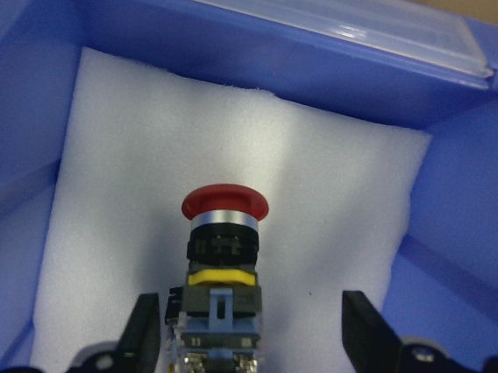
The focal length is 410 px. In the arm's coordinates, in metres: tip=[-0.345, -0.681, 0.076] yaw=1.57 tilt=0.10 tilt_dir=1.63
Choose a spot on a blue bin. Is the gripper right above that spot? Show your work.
Blue bin: pixel (8, 66)
Spot straight below the gripper: (249, 310)
Gap right in the picture ≈ -0.074 m
Gap up in the picture ≈ 0.091 m
Picture right, in the arm's axes = (cos(yaw), sin(yaw)) = (cos(1.57), sin(1.57)) = (0.001, 1.000)
Picture up, in the arm's axes = (-sin(yaw), cos(yaw)) = (-1.000, 0.001)
Move = gap right * picture right + gap up * picture up = -0.074 * (0.001, 1.000) + 0.091 * (-1.000, 0.001) = (-0.091, -0.074) m
New position = tip + move = (-0.345, -0.681) + (-0.091, -0.074) = (-0.436, -0.755) m
Length of the move = sqrt((-0.091)^2 + (-0.074)^2) = 0.117 m
Lined up (within 0.02 m)? 0.117 >= 0.02, so no
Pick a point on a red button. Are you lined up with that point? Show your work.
Red button: pixel (222, 195)
Spot straight below the gripper: (249, 310)
Gap right in the picture ≈ -0.008 m
Gap up in the picture ≈ 0.044 m
Picture right, in the arm's axes = (cos(yaw), sin(yaw)) = (cos(1.57), sin(1.57)) = (0.001, 1.000)
Picture up, in the arm's axes = (-sin(yaw), cos(yaw)) = (-1.000, 0.001)
Move = gap right * picture right + gap up * picture up = -0.008 * (0.001, 1.000) + 0.044 * (-1.000, 0.001) = (-0.044, -0.008) m
New position = tip + move = (-0.345, -0.681) + (-0.044, -0.008) = (-0.389, -0.689) m
Length of the move = sqrt((-0.044)^2 + (-0.008)^2) = 0.045 m
Lined up (within 0.02 m)? 0.045 >= 0.02, so no
